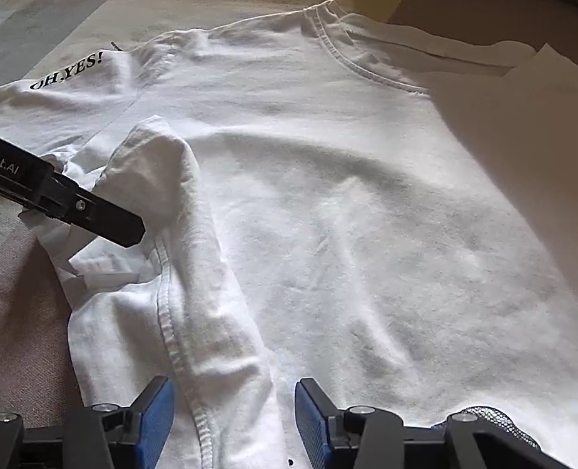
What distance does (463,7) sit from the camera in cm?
35.2

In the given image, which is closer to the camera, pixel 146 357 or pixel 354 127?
pixel 146 357

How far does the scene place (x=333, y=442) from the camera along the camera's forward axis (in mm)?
95

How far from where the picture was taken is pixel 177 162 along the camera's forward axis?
24.0cm

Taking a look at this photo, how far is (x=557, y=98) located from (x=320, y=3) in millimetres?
209

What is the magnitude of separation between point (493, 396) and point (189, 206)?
0.171 meters

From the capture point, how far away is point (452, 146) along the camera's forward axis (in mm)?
270

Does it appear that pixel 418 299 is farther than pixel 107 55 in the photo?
No

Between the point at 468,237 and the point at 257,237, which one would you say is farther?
the point at 257,237

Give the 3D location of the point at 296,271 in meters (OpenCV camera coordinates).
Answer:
(0.004, 0.019, 0.244)

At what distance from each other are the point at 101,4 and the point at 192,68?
241 millimetres

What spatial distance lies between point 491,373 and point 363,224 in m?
0.103

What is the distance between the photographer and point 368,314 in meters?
0.224

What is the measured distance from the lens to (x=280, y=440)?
188 mm

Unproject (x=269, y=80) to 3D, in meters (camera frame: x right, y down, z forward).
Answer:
(-0.012, -0.117, 0.339)

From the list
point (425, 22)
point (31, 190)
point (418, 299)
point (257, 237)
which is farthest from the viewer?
point (425, 22)

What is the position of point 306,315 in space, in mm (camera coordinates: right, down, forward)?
(9, 40, 229)

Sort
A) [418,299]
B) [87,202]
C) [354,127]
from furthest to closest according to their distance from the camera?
1. [354,127]
2. [418,299]
3. [87,202]

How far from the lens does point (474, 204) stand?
0.804ft

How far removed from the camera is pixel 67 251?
0.810 ft

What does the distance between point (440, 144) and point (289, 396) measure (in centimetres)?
17.3

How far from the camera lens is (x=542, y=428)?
0.178 m

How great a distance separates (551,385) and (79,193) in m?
0.237
